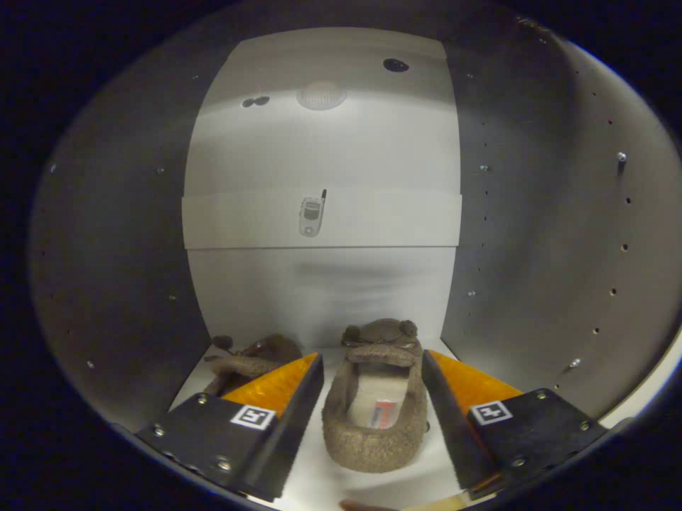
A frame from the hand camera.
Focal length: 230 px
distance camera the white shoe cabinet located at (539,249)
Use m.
0.127 m.
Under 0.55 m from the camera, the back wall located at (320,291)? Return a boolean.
True
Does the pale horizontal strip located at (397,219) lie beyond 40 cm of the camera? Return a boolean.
False
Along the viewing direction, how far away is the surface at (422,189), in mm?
243 mm.
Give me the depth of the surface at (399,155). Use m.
0.236 m.
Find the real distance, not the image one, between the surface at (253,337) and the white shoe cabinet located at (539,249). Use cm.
33.3 cm.
